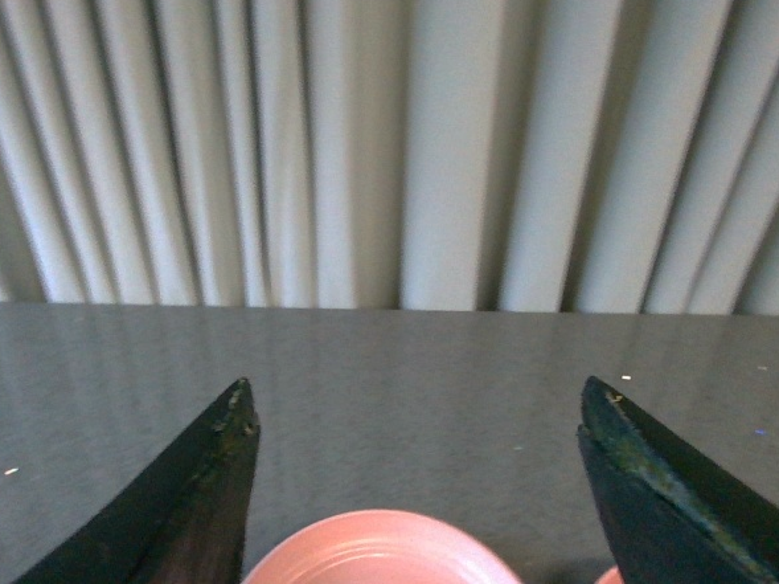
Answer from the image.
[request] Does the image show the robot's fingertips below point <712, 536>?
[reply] No.
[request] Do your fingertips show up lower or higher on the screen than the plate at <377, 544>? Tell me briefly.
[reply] In the photo, the fingertips appear higher than the plate at <377, 544>.
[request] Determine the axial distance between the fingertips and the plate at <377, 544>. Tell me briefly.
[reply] Looks like 14.5 cm.
